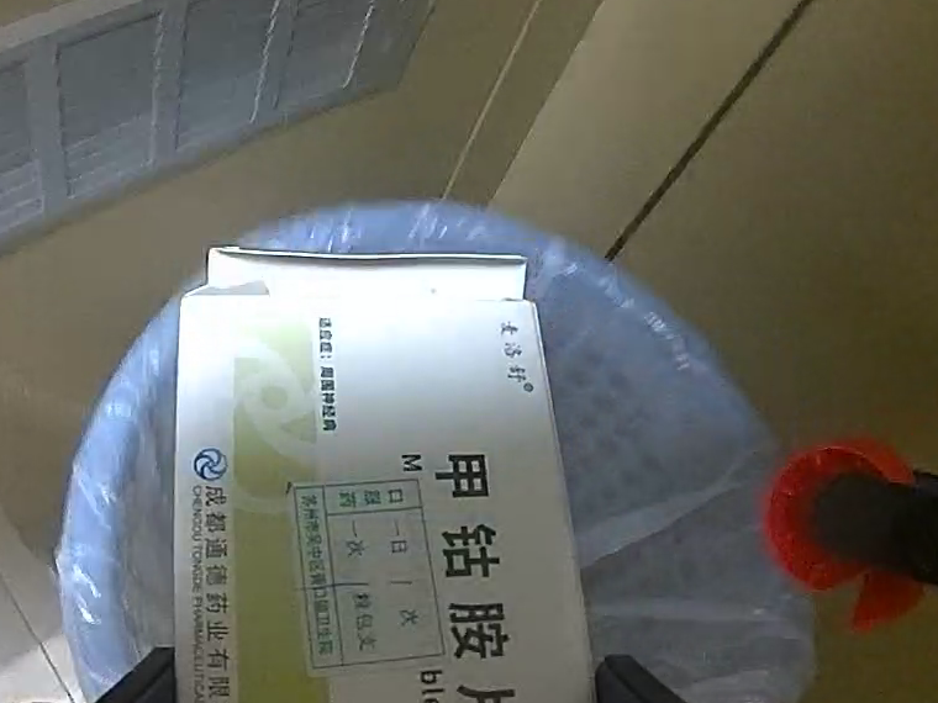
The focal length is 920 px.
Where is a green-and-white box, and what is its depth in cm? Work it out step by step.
Position in the image: (386, 698)
Opposite edges: (180, 597), (578, 579)
Size in pixels = sqrt((578 - 180)**2 + (597 - 579)**2) = 398 px
Physical size ~ 6.7 cm
Depth = focal length * physical size / size in pixels = 920 * 6.7 / 398 = 15.5 cm
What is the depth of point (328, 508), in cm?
15.4
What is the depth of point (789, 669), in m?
0.29
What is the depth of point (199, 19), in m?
0.23
